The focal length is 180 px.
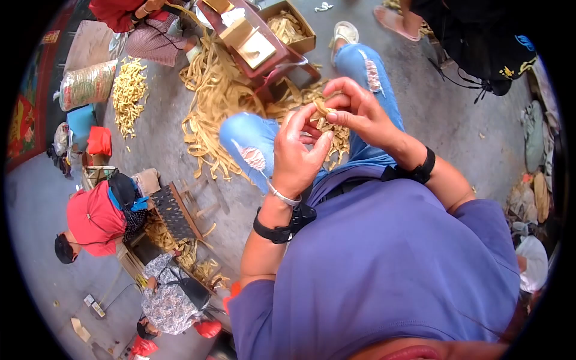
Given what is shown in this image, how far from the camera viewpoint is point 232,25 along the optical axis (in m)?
0.307

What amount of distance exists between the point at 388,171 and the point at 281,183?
200mm

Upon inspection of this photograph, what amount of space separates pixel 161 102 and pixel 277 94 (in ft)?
2.876

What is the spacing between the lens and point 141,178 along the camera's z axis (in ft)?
3.141

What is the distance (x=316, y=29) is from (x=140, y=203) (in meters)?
1.420

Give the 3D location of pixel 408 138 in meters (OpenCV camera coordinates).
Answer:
(0.182, -0.057, 0.225)

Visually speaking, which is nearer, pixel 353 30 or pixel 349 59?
pixel 349 59

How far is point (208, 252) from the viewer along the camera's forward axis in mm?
1349

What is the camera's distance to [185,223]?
83.2 centimetres

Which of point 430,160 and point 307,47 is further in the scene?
point 307,47

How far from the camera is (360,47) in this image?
0.294 meters

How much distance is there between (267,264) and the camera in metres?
0.299

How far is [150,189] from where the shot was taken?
104.0 centimetres

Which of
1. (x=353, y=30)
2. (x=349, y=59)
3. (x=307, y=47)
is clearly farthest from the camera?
(x=353, y=30)

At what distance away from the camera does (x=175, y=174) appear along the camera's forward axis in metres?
1.135

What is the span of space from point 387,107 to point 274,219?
0.320 meters

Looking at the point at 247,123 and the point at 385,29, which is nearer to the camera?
the point at 247,123

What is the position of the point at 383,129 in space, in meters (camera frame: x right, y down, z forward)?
(0.134, -0.064, 0.223)

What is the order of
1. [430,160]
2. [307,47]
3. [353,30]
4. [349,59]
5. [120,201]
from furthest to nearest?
[120,201]
[353,30]
[307,47]
[349,59]
[430,160]

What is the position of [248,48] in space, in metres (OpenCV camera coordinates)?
(-0.139, -0.482, 0.560)

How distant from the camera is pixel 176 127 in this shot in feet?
3.319

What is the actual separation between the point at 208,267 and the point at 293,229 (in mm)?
1458

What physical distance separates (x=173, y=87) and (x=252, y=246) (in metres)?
1.173
